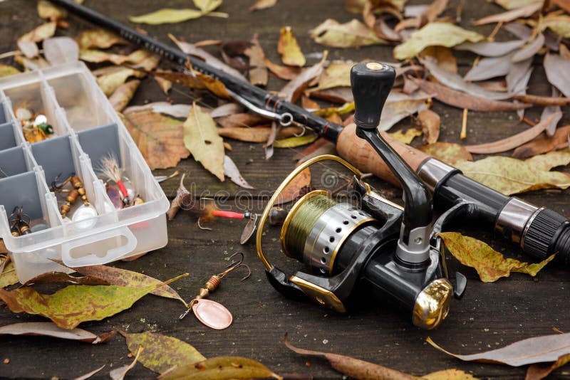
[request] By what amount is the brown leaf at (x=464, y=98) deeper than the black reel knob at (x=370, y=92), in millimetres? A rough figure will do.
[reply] 223 mm
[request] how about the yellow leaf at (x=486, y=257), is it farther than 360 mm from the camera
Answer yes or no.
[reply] yes
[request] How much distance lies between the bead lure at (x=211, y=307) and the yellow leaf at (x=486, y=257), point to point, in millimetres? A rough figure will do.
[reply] 155 mm
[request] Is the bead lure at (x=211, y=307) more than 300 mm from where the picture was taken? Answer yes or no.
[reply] yes
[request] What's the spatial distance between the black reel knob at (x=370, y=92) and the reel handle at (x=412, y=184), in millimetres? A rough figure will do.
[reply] 50 mm
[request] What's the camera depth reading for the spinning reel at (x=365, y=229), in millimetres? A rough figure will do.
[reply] 524 mm
